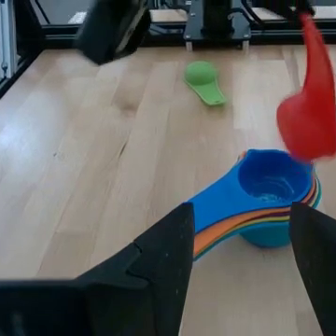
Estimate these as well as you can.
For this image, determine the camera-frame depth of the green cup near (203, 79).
That's 47.7 cm.

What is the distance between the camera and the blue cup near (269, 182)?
I'd estimate 28.3 cm.

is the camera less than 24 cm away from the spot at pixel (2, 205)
No.

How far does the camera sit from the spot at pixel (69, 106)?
That's 48.8 cm.

